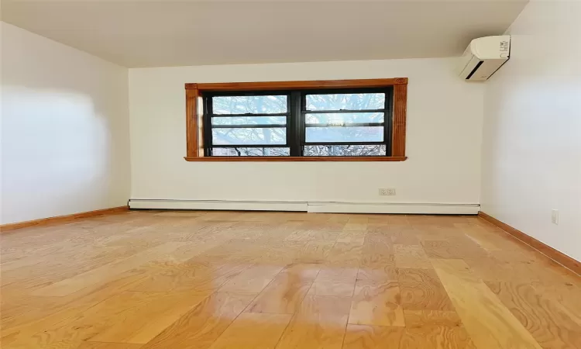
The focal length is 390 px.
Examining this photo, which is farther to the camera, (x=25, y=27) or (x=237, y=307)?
(x=25, y=27)

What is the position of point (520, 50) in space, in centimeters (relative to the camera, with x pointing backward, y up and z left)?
(-334, 105, -194)

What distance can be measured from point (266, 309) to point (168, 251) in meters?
1.33

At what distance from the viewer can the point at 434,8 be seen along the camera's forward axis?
11.0 ft

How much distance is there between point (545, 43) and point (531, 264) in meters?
1.56

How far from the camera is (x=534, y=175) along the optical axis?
2.91 m

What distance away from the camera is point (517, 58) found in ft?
11.2

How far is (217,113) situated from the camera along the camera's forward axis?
5.36 meters

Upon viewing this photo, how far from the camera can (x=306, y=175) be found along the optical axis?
5.02 metres

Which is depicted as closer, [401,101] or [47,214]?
[47,214]

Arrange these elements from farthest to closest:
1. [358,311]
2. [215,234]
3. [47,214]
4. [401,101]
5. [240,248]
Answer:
[401,101] → [47,214] → [215,234] → [240,248] → [358,311]

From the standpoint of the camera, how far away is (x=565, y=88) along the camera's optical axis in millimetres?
2459

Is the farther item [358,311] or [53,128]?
[53,128]

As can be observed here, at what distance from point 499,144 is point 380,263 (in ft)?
7.70

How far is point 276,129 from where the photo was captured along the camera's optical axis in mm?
5219

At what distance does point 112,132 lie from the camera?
5012 mm

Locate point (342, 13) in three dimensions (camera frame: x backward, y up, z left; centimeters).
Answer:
(-348, 142, -46)

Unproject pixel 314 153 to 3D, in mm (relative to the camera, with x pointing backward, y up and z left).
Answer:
(-5152, 268, -309)

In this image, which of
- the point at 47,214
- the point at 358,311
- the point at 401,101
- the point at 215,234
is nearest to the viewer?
the point at 358,311

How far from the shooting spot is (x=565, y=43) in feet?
8.13

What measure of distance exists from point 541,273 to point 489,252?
20.4 inches

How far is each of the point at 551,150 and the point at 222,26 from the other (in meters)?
2.94

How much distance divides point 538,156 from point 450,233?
943 mm
